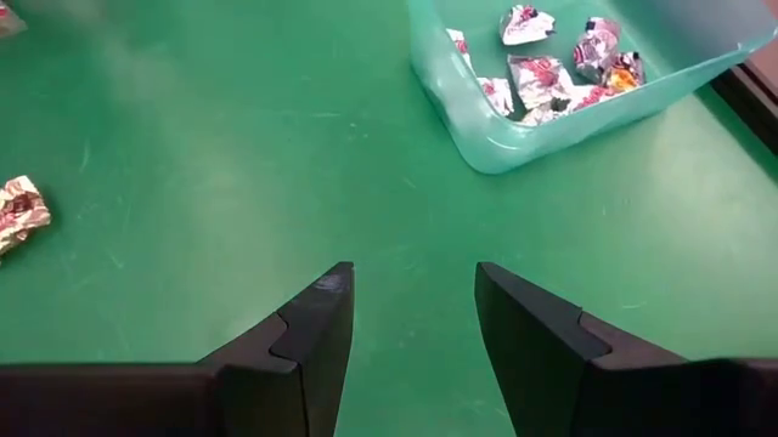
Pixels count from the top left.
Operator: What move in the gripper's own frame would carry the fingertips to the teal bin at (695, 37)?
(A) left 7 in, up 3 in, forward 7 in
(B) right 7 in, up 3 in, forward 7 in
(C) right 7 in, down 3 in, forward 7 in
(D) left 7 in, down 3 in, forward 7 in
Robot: (B) right 7 in, up 3 in, forward 7 in
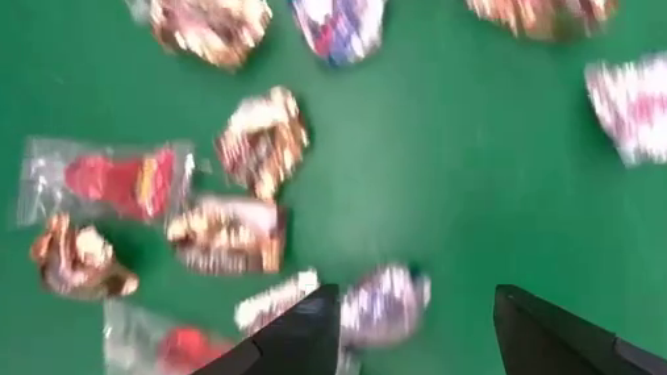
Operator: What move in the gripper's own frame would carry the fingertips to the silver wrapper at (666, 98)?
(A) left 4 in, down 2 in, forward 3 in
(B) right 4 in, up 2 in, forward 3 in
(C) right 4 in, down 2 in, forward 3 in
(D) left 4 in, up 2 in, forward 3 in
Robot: (B) right 4 in, up 2 in, forward 3 in
